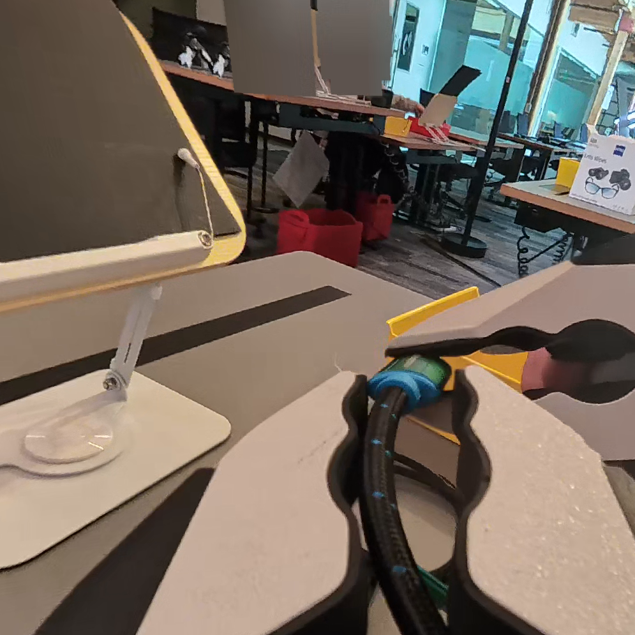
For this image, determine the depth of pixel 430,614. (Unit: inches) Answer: Around 3.1 in
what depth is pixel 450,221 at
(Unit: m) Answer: Around 4.687 m
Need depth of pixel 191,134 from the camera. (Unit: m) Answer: Around 0.513 m
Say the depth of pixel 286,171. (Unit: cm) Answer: Around 400.9 cm
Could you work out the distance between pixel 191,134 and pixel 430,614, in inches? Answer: Around 19.4 in
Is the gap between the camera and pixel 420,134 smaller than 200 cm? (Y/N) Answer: N
